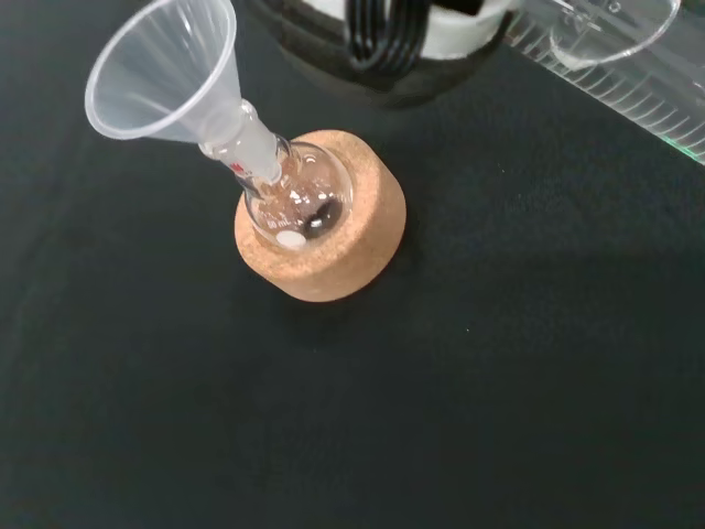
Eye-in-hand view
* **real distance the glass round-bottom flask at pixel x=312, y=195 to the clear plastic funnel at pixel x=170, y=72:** 7.7 cm
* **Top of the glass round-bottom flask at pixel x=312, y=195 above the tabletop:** 5.7 cm
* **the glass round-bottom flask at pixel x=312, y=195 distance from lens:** 29.6 cm
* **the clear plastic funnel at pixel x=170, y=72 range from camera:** 26.2 cm
